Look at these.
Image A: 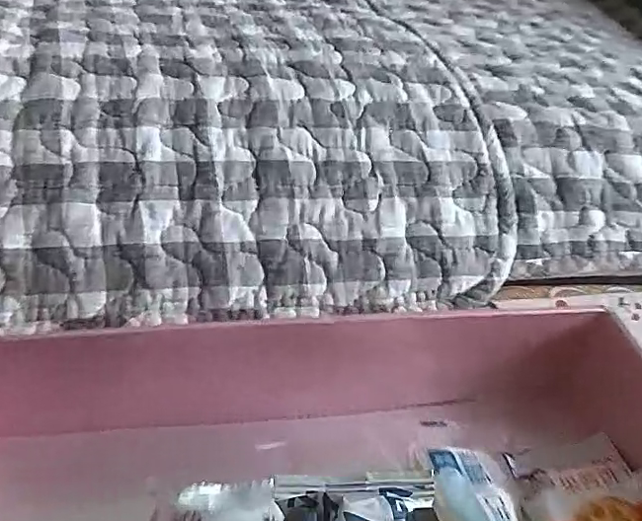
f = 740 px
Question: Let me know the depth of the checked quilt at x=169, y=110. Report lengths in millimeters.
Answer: 300mm

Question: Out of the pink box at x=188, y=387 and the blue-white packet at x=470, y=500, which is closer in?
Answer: The blue-white packet

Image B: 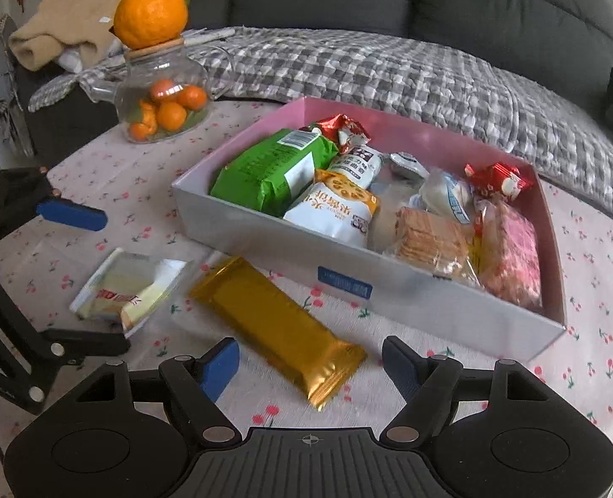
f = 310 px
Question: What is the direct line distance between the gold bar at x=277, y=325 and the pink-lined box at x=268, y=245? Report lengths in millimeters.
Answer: 47mm

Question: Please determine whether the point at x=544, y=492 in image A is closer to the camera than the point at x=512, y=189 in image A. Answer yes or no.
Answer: Yes

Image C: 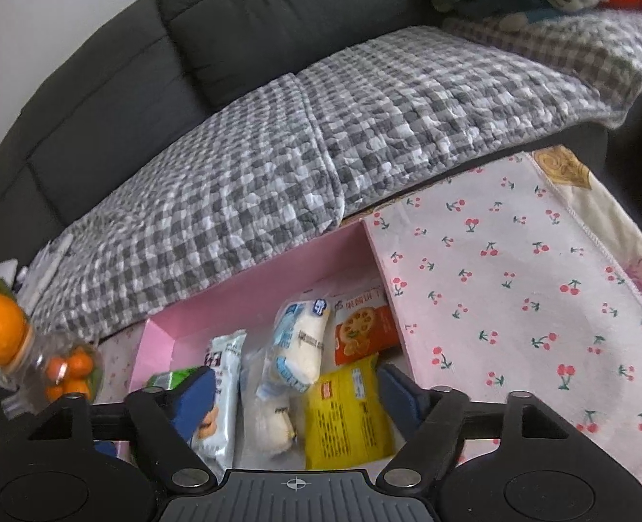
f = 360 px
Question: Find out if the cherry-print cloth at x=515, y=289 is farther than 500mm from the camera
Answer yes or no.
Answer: No

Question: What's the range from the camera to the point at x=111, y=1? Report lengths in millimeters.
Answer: 720mm

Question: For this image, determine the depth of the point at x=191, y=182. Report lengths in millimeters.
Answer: 473mm

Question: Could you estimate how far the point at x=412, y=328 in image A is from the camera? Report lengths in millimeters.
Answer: 247mm

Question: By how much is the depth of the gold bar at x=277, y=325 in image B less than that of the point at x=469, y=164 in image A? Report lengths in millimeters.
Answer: 160mm

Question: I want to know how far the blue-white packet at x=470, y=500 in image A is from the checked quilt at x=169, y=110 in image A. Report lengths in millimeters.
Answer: 196mm

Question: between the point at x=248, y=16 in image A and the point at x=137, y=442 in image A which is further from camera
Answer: The point at x=248, y=16 in image A

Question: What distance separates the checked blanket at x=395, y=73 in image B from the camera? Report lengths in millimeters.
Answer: 340mm

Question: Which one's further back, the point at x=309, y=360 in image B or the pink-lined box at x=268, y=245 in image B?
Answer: The pink-lined box at x=268, y=245 in image B

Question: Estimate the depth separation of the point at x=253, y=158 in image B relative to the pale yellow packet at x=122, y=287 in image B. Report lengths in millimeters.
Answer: 33mm

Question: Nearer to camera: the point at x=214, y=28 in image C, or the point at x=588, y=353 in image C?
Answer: The point at x=588, y=353 in image C

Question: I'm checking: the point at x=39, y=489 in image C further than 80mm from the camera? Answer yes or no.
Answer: No

